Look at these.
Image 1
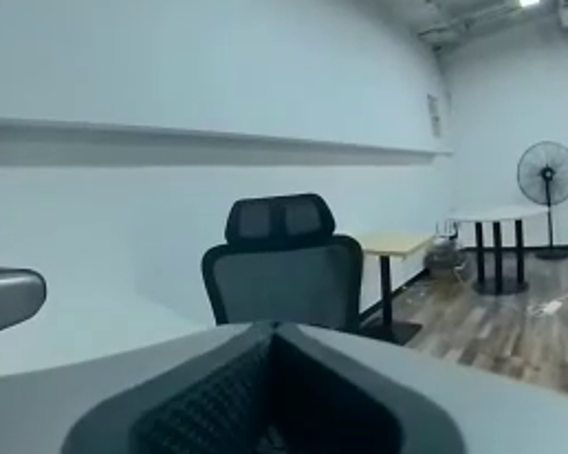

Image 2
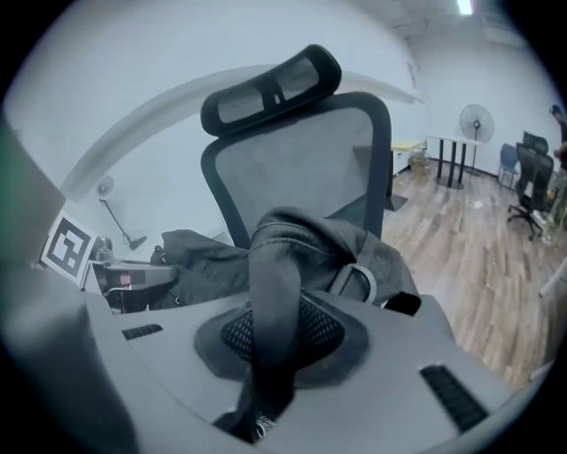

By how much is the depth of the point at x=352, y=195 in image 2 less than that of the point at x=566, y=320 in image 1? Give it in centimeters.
168 cm

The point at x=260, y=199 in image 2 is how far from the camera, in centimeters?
about 38 cm

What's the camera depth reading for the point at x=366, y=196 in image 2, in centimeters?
about 28 cm

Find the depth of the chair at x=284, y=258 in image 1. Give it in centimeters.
about 108 cm

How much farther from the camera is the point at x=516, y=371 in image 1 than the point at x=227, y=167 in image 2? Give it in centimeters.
127 cm

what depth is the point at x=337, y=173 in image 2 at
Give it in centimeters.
about 30 cm

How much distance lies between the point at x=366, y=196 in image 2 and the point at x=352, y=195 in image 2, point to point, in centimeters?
about 3 cm

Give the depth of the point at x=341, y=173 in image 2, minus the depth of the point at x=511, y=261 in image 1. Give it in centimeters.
-315 cm

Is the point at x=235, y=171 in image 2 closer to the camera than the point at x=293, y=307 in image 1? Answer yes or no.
yes

